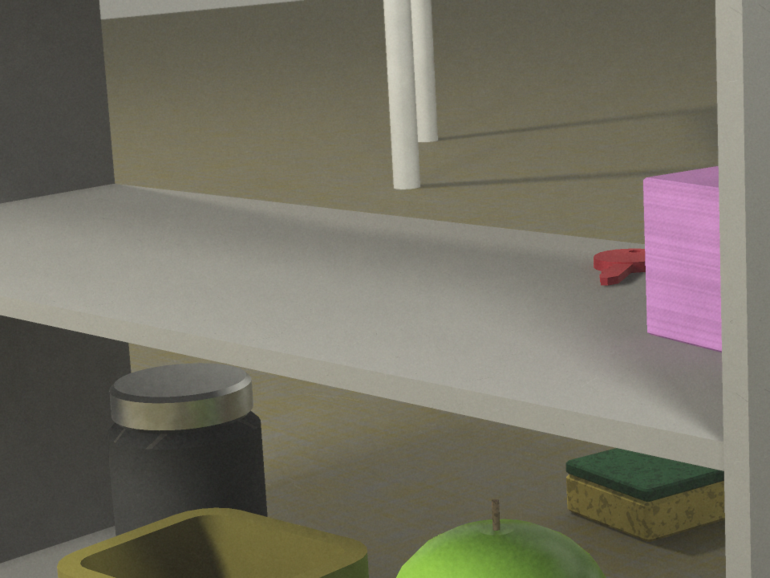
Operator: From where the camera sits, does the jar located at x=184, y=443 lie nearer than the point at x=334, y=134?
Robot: yes
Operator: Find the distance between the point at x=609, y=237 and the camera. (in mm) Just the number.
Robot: 1586
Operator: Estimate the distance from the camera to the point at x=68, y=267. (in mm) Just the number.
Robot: 655
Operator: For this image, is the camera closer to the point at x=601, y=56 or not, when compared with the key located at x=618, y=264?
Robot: no
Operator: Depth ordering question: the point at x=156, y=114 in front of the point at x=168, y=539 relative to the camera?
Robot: no
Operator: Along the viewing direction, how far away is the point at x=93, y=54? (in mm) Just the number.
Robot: 843
